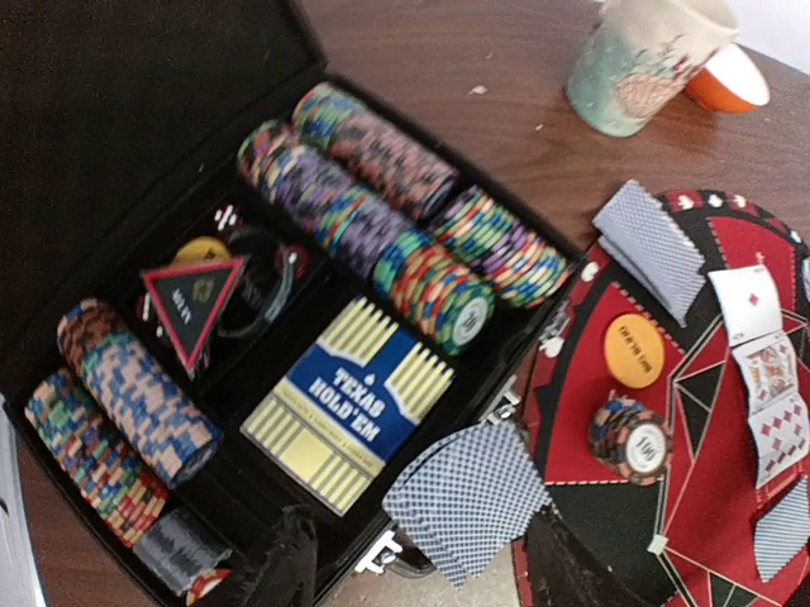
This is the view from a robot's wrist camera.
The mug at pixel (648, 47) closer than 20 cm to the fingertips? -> No
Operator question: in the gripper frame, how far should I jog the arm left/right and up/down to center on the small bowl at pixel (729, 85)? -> 29.0 cm to the right, then 16.4 cm up
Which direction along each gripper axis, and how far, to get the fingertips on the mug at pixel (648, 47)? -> 14.7 cm to the right, then 15.7 cm up, then 20.6 cm forward
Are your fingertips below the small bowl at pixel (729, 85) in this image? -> Yes
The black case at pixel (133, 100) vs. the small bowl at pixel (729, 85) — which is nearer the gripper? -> The black case
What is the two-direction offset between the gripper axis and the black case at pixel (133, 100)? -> 15.8 cm to the left, then 11.9 cm up
